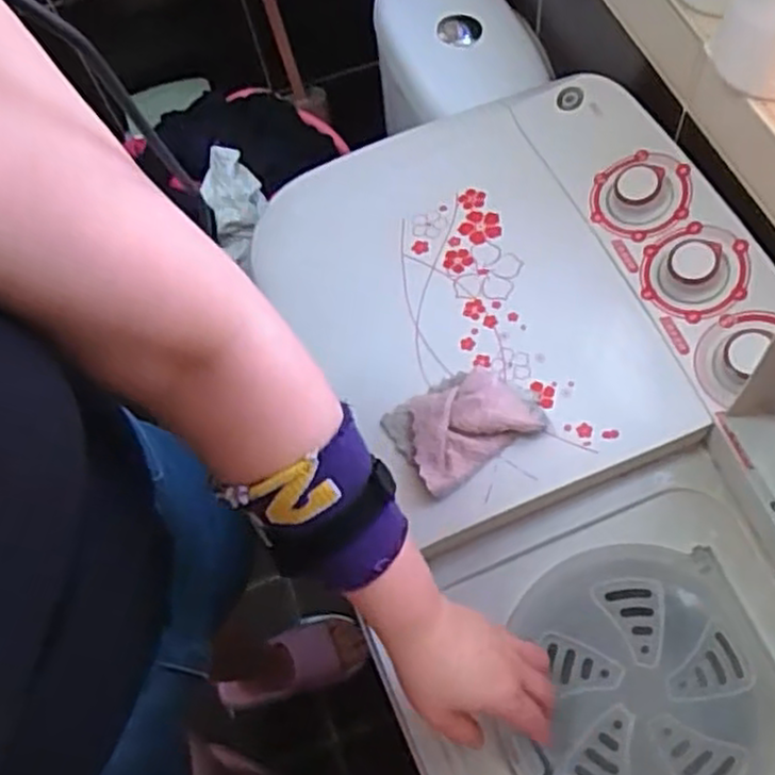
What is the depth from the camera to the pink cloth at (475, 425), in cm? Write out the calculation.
Opposite edges: (415, 475), (533, 398)
Real span across the view ≈ 11.3 cm
Apparent span = √((533 - 415)² + (475 - 398)²) = 141 px
Focal length ≈ 770 px
Distance from the camera = focal length · real span / apparent span = 770 · 11.3 / 141 = 61.7 cm
